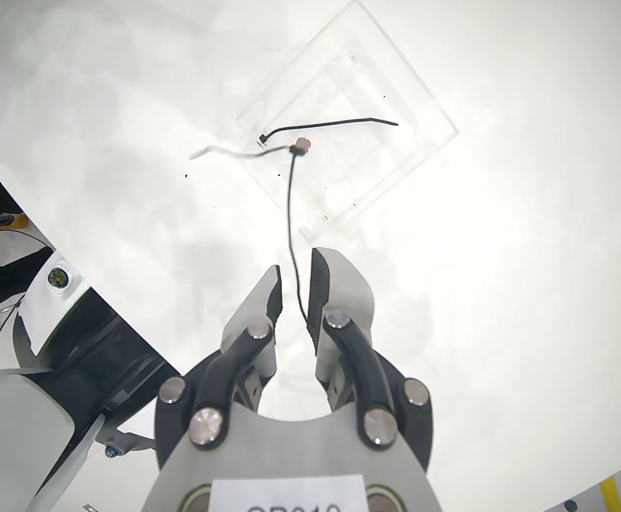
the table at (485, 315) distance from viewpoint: 21 centimetres.
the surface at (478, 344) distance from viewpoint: 22 centimetres.
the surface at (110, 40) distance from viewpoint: 16 centimetres.
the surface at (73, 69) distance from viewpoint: 17 centimetres.
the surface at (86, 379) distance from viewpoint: 50 centimetres.
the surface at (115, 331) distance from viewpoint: 54 centimetres.
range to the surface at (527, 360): 22 centimetres.
